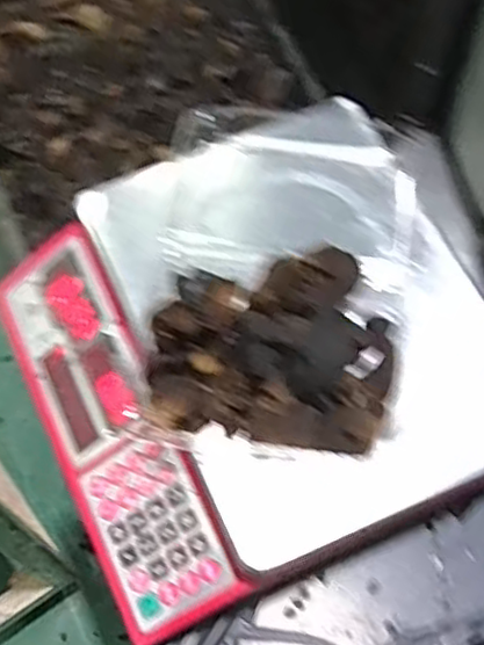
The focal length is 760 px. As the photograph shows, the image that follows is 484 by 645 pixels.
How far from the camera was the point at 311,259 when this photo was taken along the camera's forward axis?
1.574 feet

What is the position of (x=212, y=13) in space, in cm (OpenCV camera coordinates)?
(-3.4, -35.2, 95.3)

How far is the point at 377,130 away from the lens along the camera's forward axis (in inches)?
23.00

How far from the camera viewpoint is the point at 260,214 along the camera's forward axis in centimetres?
55.0

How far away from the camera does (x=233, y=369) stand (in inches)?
18.34

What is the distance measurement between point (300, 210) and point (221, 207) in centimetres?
5.5

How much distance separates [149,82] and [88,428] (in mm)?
469

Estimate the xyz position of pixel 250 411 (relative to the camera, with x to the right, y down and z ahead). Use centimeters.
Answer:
(0.5, 5.6, 46.3)

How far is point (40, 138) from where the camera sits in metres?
0.849

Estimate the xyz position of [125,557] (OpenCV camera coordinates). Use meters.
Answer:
(-0.079, 0.159, 0.498)

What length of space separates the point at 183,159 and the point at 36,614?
0.968 m

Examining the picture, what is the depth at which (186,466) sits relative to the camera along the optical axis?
0.492 m

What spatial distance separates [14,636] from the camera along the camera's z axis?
1231mm

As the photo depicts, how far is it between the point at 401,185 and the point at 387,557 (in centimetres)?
26.5

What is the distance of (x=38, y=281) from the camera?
58.9 cm

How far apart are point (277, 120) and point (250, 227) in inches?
3.59

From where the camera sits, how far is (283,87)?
868 millimetres

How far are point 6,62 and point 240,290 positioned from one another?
22.22 inches
